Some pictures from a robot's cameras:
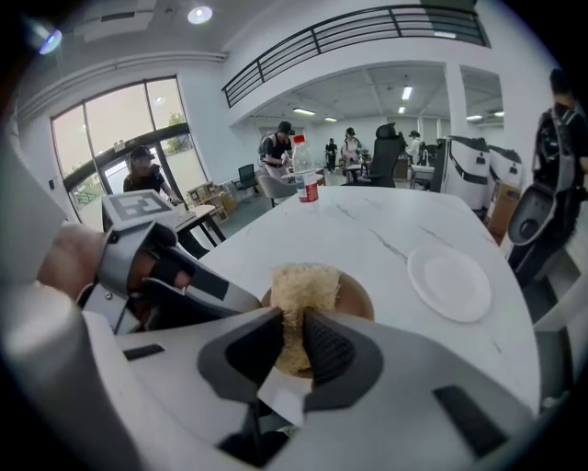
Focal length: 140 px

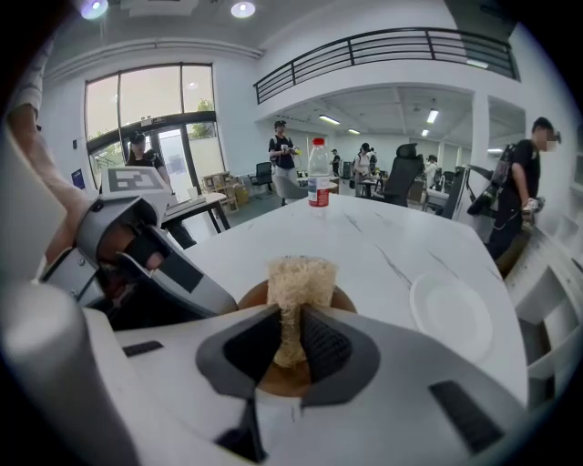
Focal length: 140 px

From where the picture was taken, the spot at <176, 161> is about 2.588 meters away.
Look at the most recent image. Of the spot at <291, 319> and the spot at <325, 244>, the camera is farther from the spot at <325, 244>.
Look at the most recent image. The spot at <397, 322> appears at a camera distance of 0.130 meters.
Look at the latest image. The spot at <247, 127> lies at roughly 3.325 meters from the camera.
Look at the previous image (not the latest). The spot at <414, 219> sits 0.289 meters from the camera.
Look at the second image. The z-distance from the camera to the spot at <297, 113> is 3.393 meters.
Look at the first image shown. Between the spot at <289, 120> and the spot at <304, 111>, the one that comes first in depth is the spot at <304, 111>.
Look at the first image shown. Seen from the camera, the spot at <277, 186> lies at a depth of 1.347 meters.
